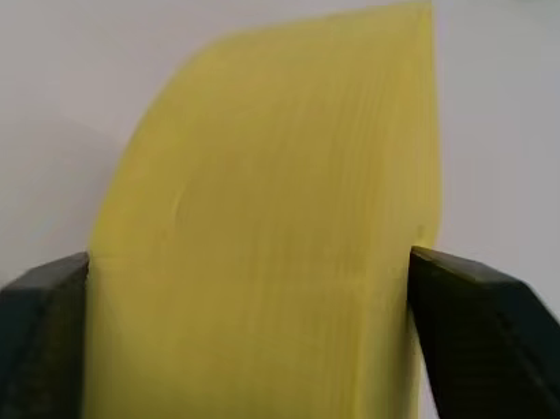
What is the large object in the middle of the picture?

A yellow block with a curved side

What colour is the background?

The background is a pale grey.

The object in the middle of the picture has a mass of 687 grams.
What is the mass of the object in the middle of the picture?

Its mass is 687 grams.

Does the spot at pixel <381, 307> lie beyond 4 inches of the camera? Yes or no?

No

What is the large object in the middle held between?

Two dark gripper fingers

